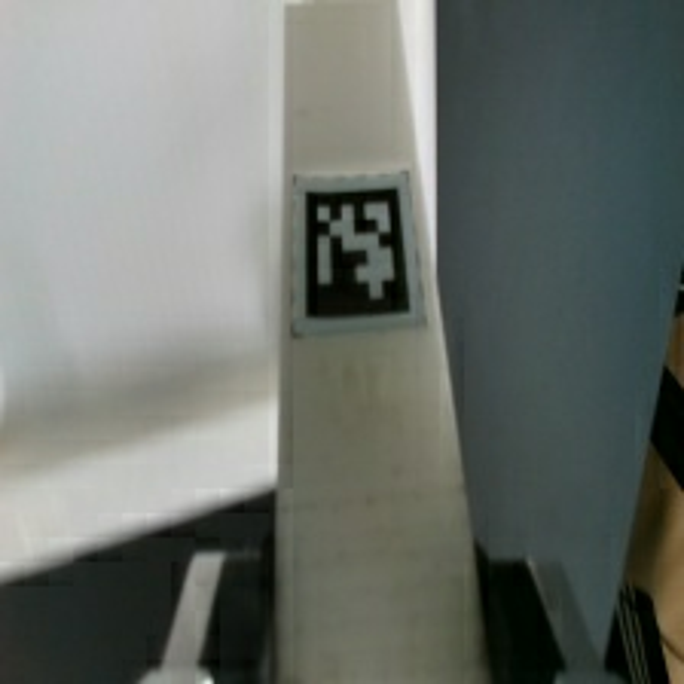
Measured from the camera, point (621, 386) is 303mm away.
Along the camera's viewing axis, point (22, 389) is 221mm out.
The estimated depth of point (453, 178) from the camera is 236mm.
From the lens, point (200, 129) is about 203mm away.
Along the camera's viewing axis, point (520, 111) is 231mm out.
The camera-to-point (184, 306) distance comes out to 226mm.
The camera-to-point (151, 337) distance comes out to 228mm.
